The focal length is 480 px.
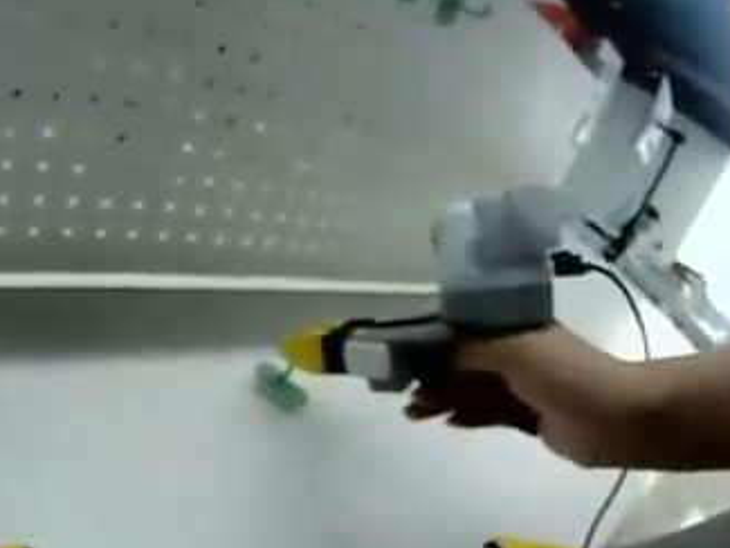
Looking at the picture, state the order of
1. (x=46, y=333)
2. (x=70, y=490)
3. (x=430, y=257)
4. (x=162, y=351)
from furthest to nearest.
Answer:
1. (x=430, y=257)
2. (x=162, y=351)
3. (x=46, y=333)
4. (x=70, y=490)

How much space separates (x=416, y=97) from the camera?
421 millimetres

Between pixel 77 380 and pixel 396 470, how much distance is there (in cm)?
23.6

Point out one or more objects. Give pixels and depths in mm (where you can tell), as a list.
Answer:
- green hook [277, 385]: 340 mm
- cable [634, 306]
- round white table [93, 519]: 192 mm
- white pegboard mounting plate [183, 68]: 285 mm

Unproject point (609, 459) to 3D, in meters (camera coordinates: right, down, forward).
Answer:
(0.136, 0.091, 0.218)

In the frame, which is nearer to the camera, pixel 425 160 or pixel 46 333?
pixel 46 333

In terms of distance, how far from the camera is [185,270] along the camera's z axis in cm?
38.9

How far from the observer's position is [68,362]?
267 mm

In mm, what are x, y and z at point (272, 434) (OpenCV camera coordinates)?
(-60, 109, 308)

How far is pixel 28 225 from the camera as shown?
10.91 inches

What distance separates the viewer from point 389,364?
26.2 centimetres

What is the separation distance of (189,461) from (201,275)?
0.19 meters

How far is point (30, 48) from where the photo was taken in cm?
21.3

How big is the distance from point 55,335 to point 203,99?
0.20m

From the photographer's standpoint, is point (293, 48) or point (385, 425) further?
point (385, 425)

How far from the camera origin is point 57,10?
210mm

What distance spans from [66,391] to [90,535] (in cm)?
10.1

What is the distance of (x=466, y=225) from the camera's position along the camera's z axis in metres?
0.25
